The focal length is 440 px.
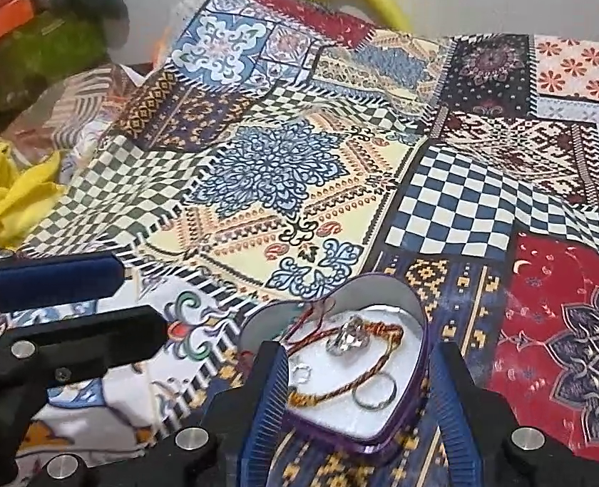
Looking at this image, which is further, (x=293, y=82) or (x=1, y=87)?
(x=1, y=87)

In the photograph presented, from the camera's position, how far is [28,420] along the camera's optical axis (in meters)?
0.09

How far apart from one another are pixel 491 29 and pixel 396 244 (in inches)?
47.46

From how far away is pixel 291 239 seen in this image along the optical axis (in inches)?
12.43

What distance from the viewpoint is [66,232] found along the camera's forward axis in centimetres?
43.5

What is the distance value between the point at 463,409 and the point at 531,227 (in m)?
0.26

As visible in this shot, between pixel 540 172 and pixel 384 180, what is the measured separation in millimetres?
211

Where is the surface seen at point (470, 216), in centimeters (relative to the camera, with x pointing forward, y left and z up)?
(30.4, -12.4, 2.0)

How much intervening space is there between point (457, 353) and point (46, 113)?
124.5cm

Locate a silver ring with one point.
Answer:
[376,392]

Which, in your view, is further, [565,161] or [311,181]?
[565,161]

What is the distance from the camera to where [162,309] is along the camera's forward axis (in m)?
0.28

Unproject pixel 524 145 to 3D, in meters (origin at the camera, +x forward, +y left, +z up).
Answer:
(0.482, -0.273, 0.122)

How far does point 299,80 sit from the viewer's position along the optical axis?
0.56 metres

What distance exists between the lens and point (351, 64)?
56.0 cm

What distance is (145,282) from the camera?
0.985 feet

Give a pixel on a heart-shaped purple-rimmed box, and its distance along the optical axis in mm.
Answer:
[415, 324], 219 mm

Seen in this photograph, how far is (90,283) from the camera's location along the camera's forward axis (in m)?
0.15

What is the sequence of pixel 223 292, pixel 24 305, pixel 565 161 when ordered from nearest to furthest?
pixel 24 305 → pixel 223 292 → pixel 565 161

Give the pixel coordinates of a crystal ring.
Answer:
(351, 340)
